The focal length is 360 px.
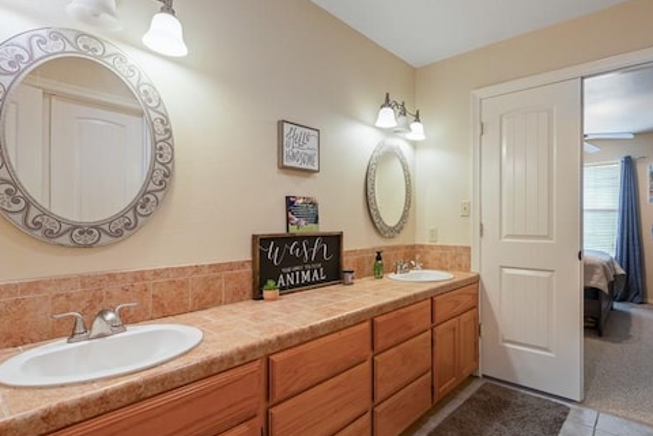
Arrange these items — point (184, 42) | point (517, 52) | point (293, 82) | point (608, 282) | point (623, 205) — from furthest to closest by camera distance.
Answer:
point (623, 205)
point (608, 282)
point (517, 52)
point (293, 82)
point (184, 42)

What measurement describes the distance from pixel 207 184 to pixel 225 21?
0.79 meters

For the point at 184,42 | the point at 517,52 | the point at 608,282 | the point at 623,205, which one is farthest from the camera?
the point at 623,205

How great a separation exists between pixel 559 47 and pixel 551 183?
0.90m

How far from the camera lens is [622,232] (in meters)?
5.03

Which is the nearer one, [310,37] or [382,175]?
[310,37]

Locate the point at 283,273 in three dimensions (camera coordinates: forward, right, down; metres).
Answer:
(1.91, -0.22, 0.29)

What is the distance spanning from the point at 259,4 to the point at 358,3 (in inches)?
25.1

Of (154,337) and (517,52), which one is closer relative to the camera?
(154,337)

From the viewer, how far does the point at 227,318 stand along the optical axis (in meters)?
1.48

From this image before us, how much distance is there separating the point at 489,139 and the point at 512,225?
65 centimetres

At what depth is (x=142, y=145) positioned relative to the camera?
1.46m

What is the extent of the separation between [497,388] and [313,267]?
1.60 meters

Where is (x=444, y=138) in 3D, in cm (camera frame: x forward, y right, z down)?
(282, 95, -64)

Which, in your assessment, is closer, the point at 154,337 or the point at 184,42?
the point at 154,337

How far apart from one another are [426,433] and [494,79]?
239 cm

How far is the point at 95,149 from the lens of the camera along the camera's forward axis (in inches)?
53.5

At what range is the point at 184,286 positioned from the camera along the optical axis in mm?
1567

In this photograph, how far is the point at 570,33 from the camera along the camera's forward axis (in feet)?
7.32

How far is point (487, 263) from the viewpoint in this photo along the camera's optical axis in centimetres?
256

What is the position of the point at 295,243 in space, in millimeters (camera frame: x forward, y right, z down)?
(1990, -161, 140)

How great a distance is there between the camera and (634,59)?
77.9 inches

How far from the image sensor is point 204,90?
1.66 meters
